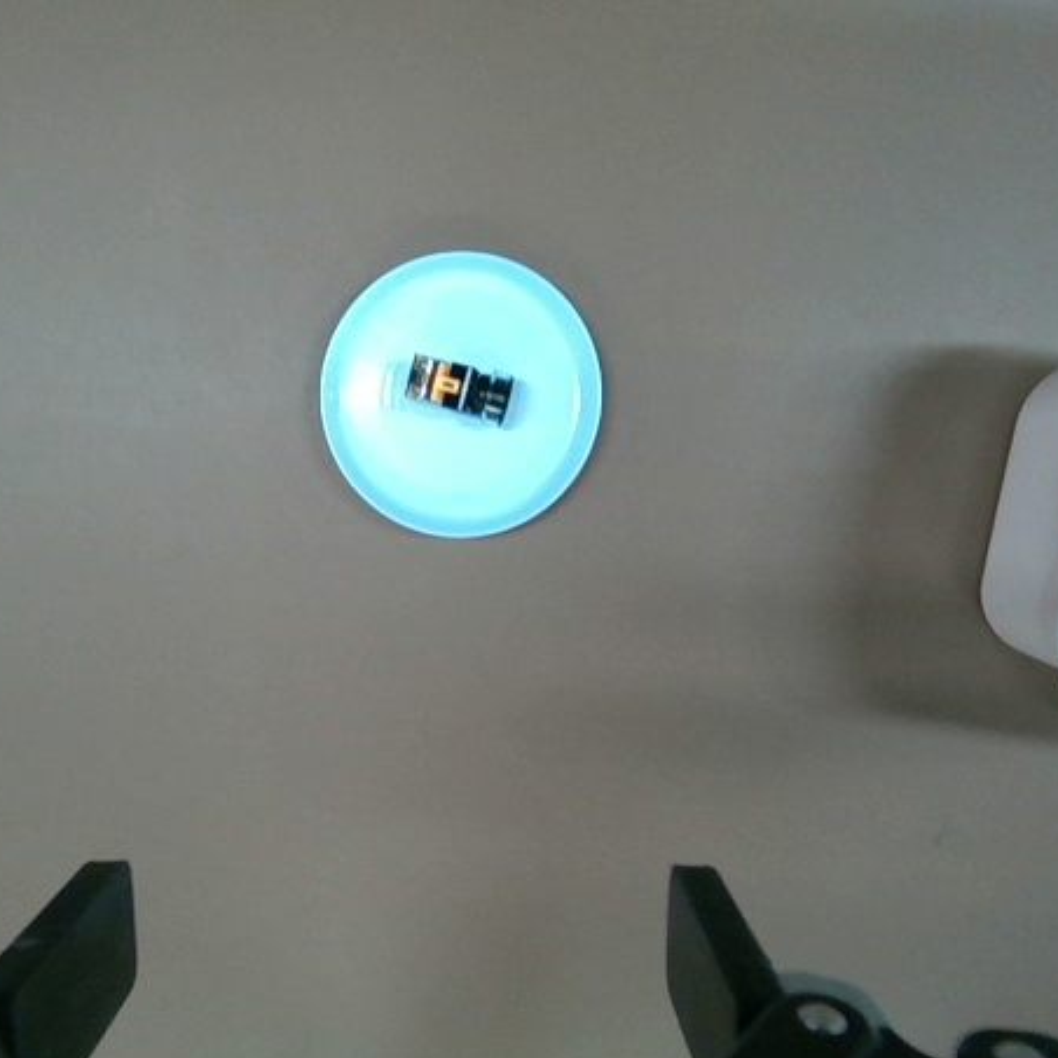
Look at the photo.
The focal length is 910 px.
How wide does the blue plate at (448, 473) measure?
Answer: 18.4 centimeters
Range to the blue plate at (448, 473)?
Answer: 61.5 centimeters
